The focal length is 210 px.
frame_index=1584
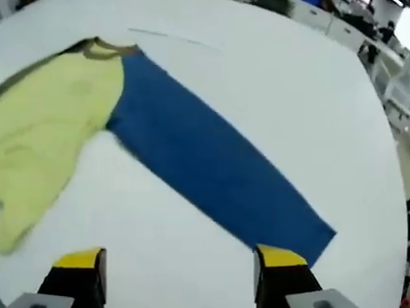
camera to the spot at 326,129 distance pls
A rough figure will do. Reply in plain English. Close to 31 cm.
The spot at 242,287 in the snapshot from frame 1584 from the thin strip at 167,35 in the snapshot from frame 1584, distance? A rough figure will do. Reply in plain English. Approximately 51 cm.
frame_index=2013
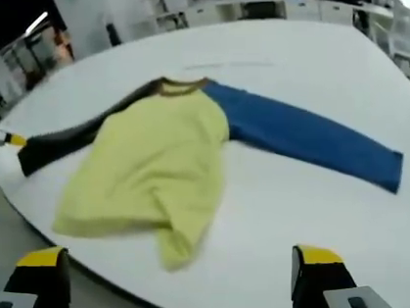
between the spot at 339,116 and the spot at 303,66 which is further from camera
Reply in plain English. That would be the spot at 303,66.
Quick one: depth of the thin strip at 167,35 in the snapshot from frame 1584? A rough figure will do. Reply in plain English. 44 cm.
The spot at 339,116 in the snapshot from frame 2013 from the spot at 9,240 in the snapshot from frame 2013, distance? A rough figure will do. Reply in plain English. That's roughly 72 cm.
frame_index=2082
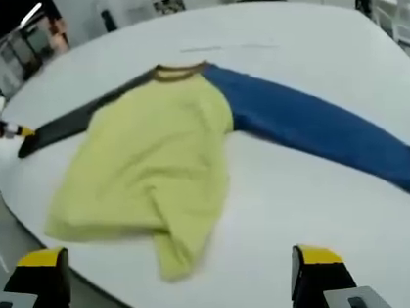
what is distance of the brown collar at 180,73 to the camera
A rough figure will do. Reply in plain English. Roughly 44 cm.
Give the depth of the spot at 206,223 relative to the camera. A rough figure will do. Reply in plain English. Roughly 21 cm from the viewpoint.
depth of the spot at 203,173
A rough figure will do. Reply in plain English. It's about 26 cm away.
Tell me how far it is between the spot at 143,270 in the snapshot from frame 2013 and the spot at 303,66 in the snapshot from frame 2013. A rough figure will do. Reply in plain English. roughly 56 cm
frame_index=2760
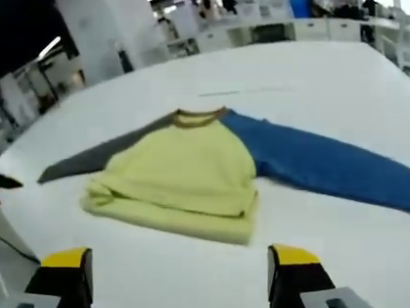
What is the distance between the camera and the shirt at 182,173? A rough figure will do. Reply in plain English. It's roughly 34 cm from the lens.
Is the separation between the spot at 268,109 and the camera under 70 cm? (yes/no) yes
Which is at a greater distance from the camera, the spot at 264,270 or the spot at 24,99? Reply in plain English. It would be the spot at 24,99.
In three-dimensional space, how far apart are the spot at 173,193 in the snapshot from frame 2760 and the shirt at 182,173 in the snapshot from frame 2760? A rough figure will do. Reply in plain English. It's about 4 cm.
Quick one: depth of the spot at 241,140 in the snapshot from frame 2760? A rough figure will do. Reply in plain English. It's roughly 37 cm from the lens.
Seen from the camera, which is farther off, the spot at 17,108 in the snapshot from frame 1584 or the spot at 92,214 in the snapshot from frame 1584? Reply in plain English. My answer is the spot at 17,108 in the snapshot from frame 1584.
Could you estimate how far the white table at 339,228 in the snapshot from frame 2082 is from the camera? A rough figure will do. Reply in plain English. It's 18 cm away.
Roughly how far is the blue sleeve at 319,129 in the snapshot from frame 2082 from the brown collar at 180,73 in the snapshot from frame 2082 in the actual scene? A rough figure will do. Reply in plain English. Looks like 32 cm.
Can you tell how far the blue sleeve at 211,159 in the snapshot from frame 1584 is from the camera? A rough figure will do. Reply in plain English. It's about 24 cm away.
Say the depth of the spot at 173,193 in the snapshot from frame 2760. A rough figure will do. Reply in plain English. It's about 31 cm away.
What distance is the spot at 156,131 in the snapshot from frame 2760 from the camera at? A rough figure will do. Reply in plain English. Roughly 49 cm.
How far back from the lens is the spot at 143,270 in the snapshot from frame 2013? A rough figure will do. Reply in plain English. It's about 21 cm away.
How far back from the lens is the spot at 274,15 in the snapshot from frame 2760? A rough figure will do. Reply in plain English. Somewhere near 190 cm.
